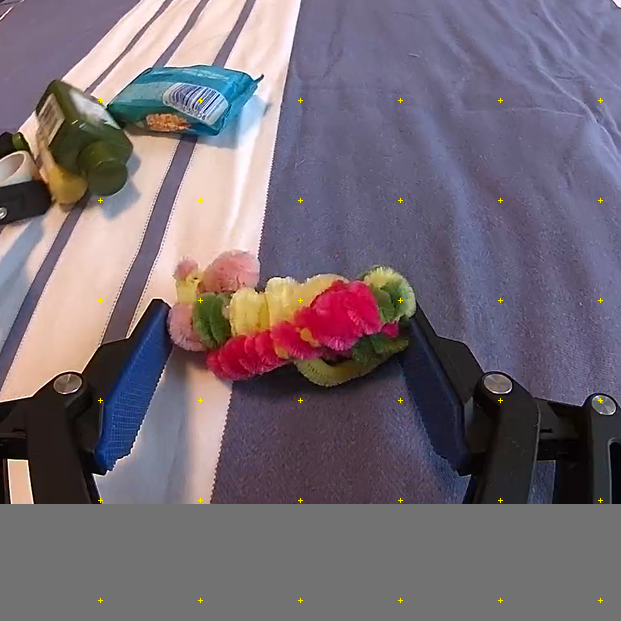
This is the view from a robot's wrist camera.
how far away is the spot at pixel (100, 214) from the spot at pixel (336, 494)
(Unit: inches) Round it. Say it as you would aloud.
Six inches.
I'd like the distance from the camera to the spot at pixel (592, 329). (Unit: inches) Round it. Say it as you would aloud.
Four inches.
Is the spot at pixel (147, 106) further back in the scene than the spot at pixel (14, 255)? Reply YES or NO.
YES.
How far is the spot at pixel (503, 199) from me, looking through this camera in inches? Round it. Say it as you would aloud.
Six inches.
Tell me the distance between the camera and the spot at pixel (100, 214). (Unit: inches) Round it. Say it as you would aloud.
Seven inches.
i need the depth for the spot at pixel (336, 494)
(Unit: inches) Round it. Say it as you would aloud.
Four inches.
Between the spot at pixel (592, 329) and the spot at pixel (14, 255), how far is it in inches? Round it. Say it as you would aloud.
Ten inches.
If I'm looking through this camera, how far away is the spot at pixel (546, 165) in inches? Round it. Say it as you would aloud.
Six inches.
